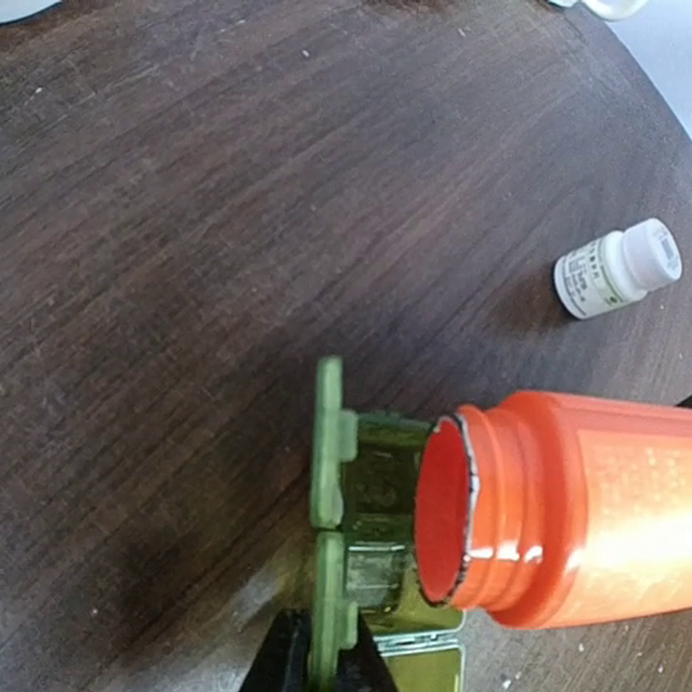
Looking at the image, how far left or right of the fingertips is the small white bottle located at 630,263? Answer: 11.7 cm right.
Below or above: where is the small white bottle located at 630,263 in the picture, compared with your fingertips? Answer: Above.
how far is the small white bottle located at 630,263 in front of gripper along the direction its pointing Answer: 10.1 cm.
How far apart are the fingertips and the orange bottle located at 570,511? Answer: 5.4 cm.
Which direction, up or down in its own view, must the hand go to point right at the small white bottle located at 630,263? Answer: Up.
